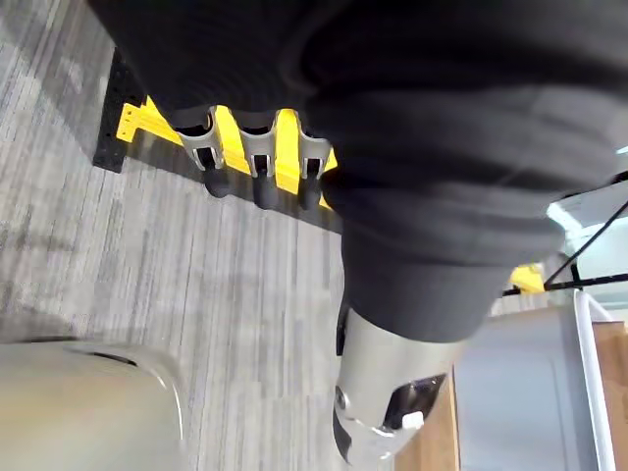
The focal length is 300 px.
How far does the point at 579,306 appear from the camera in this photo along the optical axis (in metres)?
0.670

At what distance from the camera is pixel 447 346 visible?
0.071 m

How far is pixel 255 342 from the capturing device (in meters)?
0.687

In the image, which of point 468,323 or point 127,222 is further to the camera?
point 127,222

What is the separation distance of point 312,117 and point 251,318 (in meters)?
0.684

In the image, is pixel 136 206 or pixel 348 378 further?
pixel 136 206

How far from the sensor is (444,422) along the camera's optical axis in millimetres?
854

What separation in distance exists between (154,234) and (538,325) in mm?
925

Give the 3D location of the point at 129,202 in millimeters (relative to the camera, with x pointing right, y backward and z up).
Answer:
(-378, -585, 83)

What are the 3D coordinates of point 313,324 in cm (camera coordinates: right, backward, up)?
(-2.0, -80.2, -21.7)

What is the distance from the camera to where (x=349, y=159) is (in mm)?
60

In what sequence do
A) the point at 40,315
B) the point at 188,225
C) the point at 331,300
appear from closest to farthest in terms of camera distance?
the point at 40,315 → the point at 188,225 → the point at 331,300

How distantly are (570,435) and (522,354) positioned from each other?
0.598ft

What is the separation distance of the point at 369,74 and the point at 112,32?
0.056 meters

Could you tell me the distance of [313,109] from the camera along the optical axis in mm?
60

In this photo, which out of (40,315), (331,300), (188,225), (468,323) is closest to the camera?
(468,323)

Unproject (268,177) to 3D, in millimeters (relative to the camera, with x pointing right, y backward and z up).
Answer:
(-31, -176, 40)

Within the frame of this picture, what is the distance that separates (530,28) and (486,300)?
0.165ft

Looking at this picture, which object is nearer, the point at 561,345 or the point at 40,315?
the point at 40,315

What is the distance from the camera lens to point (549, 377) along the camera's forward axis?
2.271ft

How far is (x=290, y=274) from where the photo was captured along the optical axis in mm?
794

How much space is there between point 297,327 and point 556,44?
77.7 centimetres

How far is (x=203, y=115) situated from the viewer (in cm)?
11.1
